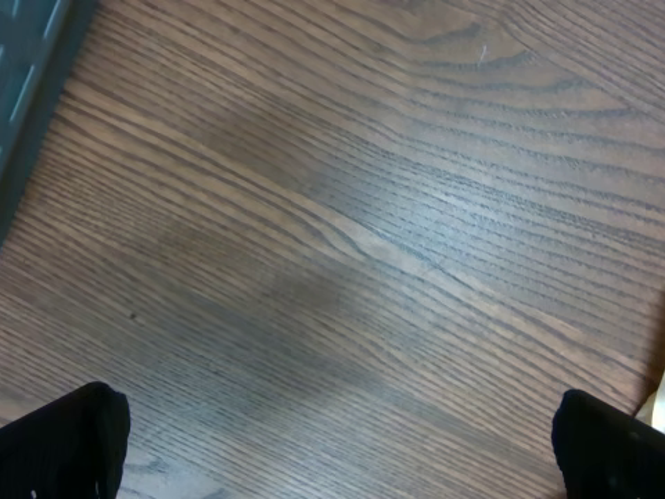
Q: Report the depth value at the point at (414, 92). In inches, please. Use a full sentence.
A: From the lens, the point at (414, 92) is about 9.3 in away.
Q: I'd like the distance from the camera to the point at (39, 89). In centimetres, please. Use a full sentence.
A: The range from the camera to the point at (39, 89) is 20.1 cm.
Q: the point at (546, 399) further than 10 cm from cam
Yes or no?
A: yes
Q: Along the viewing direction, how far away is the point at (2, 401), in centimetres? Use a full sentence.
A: The point at (2, 401) appears at a camera distance of 23.8 cm.
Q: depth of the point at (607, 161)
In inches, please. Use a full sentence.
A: The point at (607, 161) lies at roughly 9.5 in from the camera.
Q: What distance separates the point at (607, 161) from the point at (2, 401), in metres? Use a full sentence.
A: The actual distance between the point at (607, 161) and the point at (2, 401) is close to 0.350 m.
